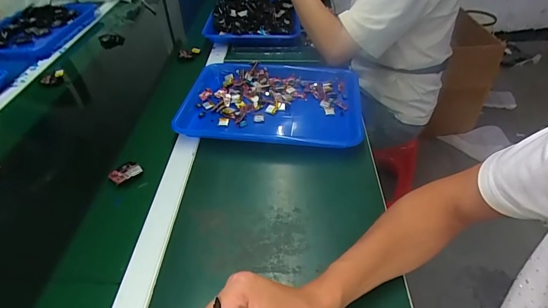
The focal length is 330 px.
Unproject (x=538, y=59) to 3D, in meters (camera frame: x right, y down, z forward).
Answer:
(1.718, -0.612, 2.159)

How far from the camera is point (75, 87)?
2277 millimetres

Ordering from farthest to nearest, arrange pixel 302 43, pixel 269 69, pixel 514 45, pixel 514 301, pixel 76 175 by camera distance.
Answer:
pixel 514 45
pixel 76 175
pixel 302 43
pixel 269 69
pixel 514 301

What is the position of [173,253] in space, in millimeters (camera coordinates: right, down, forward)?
(-129, 127, 427)

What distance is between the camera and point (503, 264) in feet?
3.644

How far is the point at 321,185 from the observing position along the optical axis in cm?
51.2

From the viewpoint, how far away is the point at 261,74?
0.721m

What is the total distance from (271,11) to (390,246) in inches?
29.76

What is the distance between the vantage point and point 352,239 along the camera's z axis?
1.463 feet

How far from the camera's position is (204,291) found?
0.387 m

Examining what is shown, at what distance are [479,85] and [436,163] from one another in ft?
1.276

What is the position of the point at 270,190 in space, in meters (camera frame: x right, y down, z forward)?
(-0.005, 0.055, 0.505)

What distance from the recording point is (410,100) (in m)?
0.915

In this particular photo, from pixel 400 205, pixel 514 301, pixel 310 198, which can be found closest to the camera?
pixel 514 301

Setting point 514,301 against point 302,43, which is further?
point 302,43

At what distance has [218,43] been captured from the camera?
2.777ft

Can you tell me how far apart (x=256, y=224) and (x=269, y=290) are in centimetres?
16.4

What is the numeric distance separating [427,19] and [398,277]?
0.622 meters

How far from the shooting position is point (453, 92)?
1.415m

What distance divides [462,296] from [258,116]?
3.106 feet

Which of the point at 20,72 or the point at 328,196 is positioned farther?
the point at 20,72

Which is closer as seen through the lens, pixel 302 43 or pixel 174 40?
pixel 302 43

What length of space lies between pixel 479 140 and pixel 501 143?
0.120 meters
